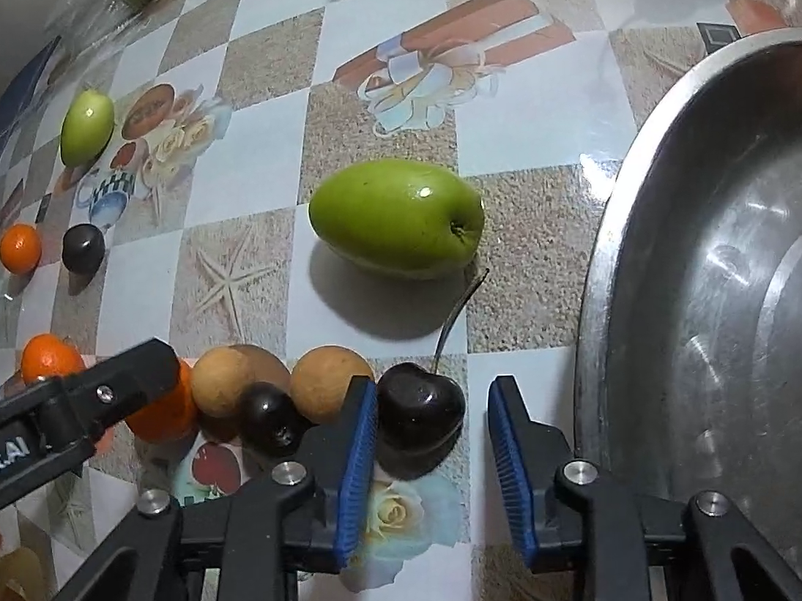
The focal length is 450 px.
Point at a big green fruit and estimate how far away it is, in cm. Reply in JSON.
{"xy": [399, 218], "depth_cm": 12.3}
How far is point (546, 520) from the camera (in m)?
0.066
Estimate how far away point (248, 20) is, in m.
0.229
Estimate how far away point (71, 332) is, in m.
0.207
